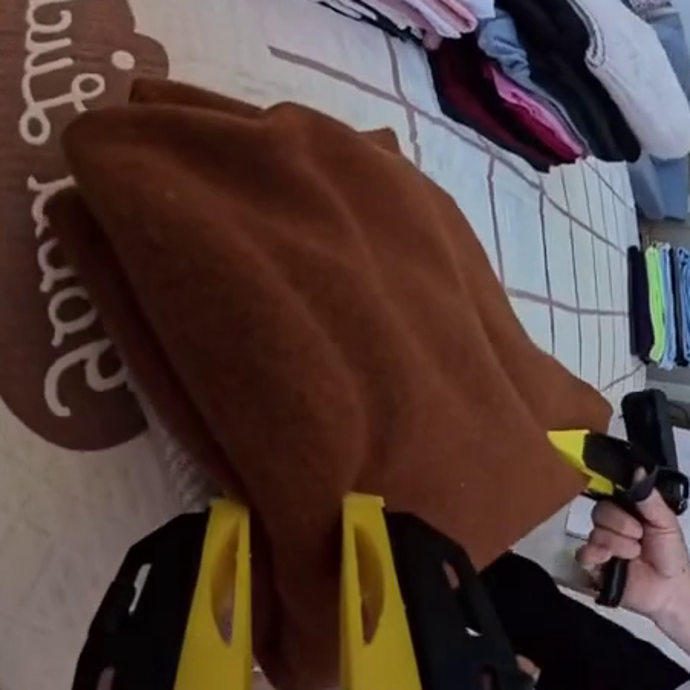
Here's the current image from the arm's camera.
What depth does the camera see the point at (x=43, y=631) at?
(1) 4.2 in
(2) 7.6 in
2
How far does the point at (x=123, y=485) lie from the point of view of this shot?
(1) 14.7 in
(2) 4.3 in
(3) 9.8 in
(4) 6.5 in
3
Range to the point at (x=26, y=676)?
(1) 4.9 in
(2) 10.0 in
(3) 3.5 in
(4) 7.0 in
4
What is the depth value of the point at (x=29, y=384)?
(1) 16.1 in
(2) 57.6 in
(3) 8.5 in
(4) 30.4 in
3
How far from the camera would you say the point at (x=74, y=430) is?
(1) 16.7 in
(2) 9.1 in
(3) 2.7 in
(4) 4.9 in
2
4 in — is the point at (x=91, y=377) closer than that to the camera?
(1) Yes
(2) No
2
